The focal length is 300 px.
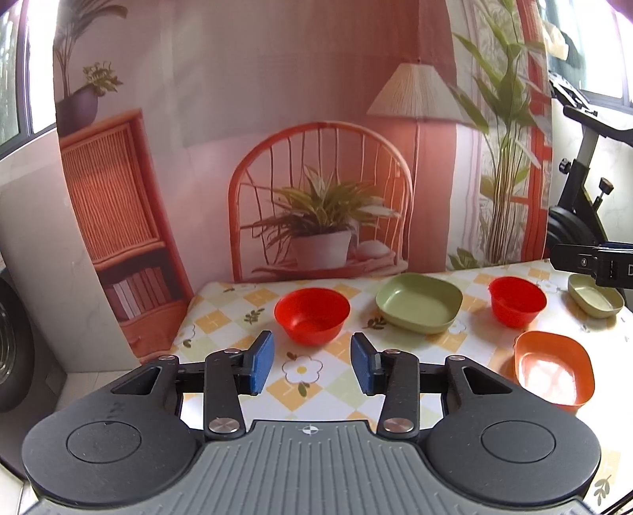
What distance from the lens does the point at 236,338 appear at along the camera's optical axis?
0.478 meters

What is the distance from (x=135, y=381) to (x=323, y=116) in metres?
0.556

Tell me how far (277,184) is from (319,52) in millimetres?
282

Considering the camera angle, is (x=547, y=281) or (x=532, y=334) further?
(x=547, y=281)

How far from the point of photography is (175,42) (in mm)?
387

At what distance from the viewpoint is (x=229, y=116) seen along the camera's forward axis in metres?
0.487

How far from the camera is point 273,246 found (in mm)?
666

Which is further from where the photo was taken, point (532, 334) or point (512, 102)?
point (512, 102)

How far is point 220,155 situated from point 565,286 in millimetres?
801

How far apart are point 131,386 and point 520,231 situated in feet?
3.111

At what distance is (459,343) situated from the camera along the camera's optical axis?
1.376ft

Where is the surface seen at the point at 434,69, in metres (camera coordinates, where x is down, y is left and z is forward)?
(-0.427, -0.266, 0.496)

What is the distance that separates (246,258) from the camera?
2.185 ft

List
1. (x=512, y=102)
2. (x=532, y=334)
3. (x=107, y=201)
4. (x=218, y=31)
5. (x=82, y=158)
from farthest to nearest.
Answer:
1. (x=512, y=102)
2. (x=107, y=201)
3. (x=82, y=158)
4. (x=218, y=31)
5. (x=532, y=334)

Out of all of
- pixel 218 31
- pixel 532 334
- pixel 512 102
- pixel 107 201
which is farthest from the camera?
pixel 512 102

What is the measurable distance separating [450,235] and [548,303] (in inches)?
12.73

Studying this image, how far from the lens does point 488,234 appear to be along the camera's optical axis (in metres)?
0.723

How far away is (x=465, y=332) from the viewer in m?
0.441

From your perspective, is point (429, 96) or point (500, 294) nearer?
point (500, 294)

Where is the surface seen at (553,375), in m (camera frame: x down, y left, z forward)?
(0.163, -0.363, 0.311)

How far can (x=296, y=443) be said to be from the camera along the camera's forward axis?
55mm

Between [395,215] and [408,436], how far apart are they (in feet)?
2.165

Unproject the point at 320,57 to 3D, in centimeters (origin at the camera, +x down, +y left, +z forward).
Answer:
(-39.5, -1.7, 46.0)
